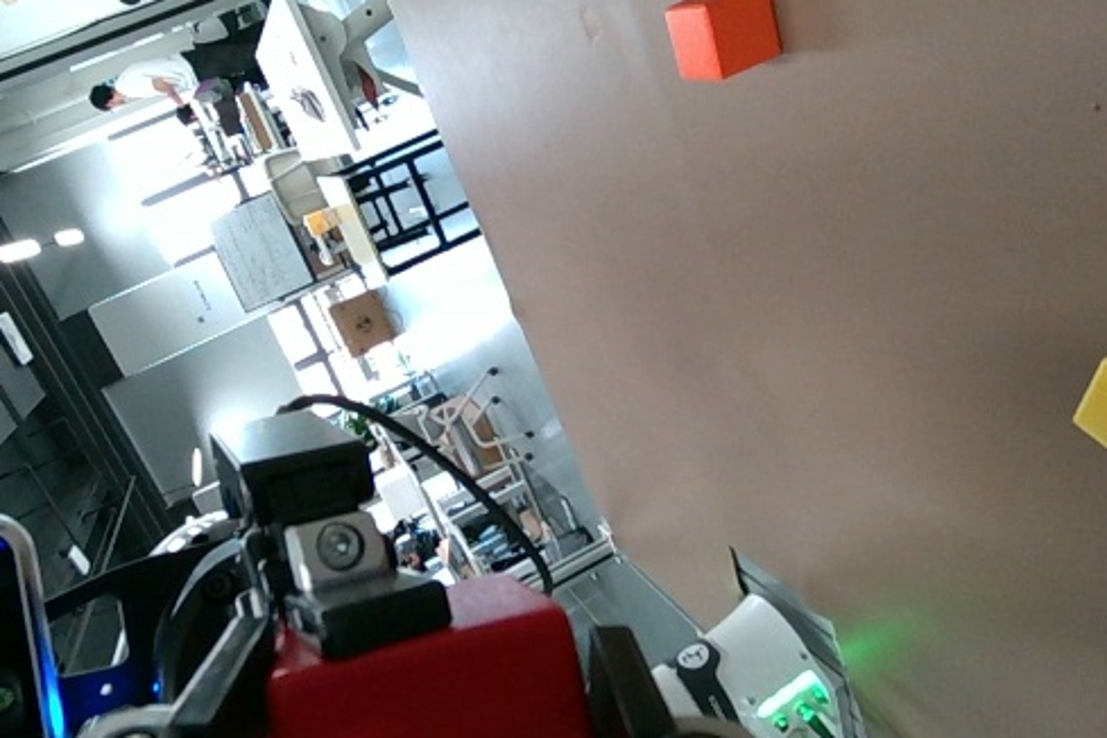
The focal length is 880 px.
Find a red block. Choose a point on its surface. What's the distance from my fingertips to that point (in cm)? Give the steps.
Where the fingertips would meet: at (441, 666), depth ≈ 16.4 cm
Red block: at (723, 28), depth ≈ 56.1 cm
Forward = object depth - fingertip depth = 56.1 - 16.4 = 39.7 cm
Right of the fingertips ≈ 15.5 cm
Down from the fingertips ≈ -26.5 cm
Total distance = sqrt(forward^2 + right^2 + down^2) = sqrt(39.7^2 + 15.5^2 + (-26.5)^2) = 50.2 cm
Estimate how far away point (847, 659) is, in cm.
91.9
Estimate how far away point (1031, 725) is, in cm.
65.8
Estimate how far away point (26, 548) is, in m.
0.242
